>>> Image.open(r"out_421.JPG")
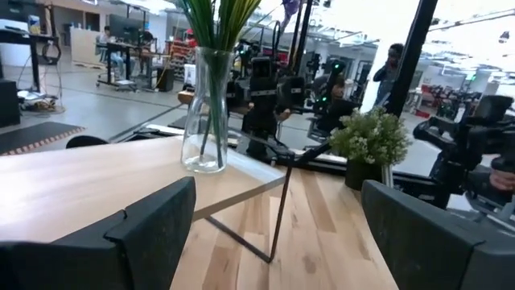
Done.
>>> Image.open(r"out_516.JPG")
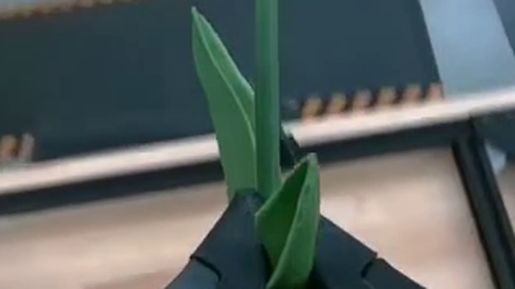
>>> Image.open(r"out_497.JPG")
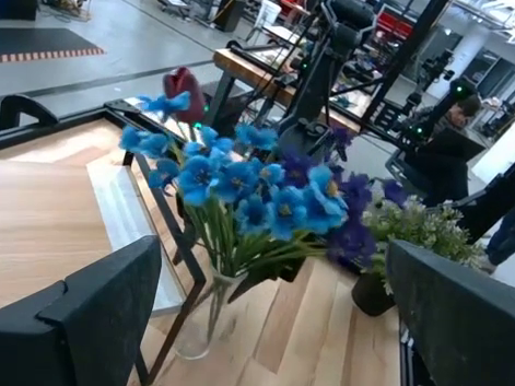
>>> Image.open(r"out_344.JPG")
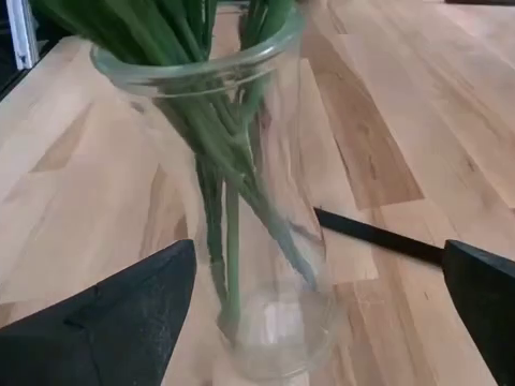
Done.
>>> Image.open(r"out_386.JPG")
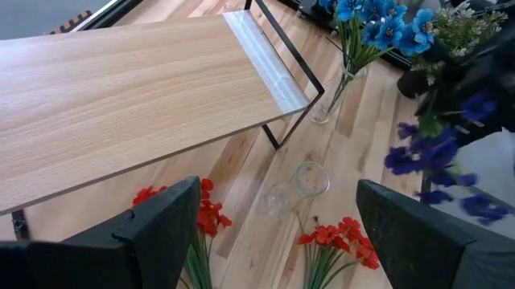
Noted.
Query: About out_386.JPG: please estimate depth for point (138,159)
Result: 10.8 in.
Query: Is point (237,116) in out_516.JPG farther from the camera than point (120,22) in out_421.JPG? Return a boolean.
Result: False
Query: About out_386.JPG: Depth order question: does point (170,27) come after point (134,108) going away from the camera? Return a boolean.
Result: True
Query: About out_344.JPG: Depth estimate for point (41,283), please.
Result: 8.7 in.
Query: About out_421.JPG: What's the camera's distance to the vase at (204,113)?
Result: 11.9 in.
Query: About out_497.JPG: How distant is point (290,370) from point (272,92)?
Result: 54.9 in.
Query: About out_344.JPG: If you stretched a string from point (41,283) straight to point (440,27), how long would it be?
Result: 18.3 in.
